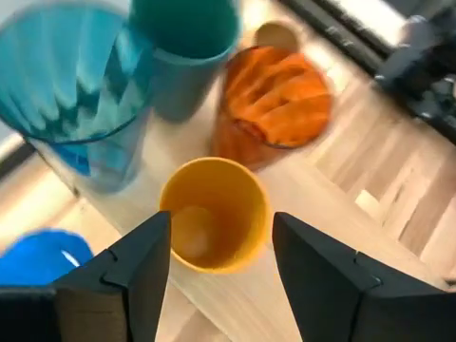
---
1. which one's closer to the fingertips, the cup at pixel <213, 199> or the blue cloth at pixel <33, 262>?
the cup
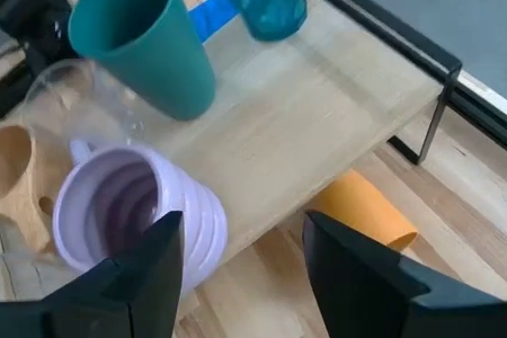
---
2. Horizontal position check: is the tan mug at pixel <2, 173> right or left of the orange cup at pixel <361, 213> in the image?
left
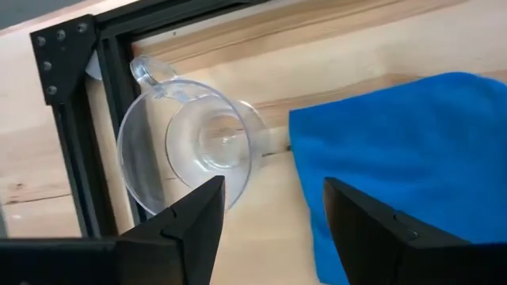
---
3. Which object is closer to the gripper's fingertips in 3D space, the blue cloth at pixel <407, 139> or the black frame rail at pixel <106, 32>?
the blue cloth
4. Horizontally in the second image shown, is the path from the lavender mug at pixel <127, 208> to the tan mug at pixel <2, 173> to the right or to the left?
left
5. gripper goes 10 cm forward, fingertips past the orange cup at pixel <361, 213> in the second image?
no
